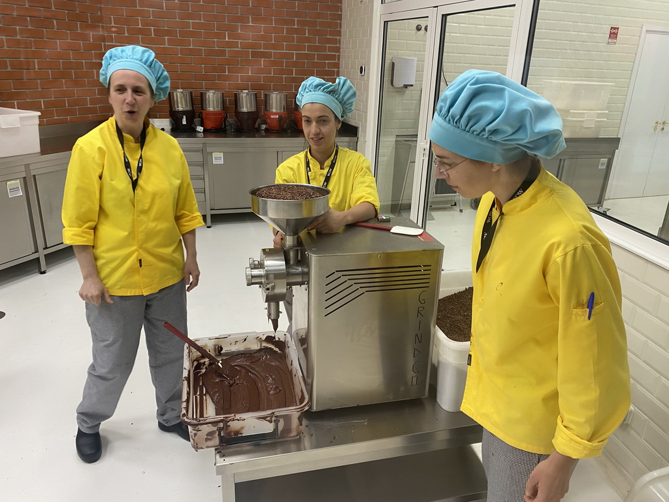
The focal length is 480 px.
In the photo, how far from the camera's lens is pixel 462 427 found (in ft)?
4.77

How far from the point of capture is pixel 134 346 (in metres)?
1.87

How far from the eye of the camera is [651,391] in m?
1.85

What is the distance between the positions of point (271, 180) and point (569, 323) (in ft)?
13.7

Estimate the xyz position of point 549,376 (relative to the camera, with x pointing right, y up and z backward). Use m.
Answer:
(0.47, -0.28, -1.05)

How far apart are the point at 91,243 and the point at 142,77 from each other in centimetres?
59

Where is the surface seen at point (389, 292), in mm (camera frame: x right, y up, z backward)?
(155, -118, -1358)

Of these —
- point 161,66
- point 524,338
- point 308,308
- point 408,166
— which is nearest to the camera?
point 524,338

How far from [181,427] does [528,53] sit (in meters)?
2.68

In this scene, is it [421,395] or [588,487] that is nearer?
[421,395]

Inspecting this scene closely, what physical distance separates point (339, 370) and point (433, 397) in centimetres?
37

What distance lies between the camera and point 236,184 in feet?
15.8

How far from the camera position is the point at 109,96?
1.69 m

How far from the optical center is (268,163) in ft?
15.8

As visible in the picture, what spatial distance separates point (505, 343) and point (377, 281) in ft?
1.30

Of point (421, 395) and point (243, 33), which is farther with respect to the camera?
point (243, 33)

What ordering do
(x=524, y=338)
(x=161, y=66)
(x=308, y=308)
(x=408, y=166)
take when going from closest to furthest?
(x=524, y=338) → (x=308, y=308) → (x=161, y=66) → (x=408, y=166)

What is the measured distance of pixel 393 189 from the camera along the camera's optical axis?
486 cm

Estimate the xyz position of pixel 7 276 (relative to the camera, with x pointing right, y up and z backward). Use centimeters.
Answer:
(-251, -20, -365)

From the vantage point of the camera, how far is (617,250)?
198cm

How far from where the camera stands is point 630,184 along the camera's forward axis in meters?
2.64

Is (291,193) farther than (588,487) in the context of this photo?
No

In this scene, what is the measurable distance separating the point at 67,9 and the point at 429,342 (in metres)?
4.63
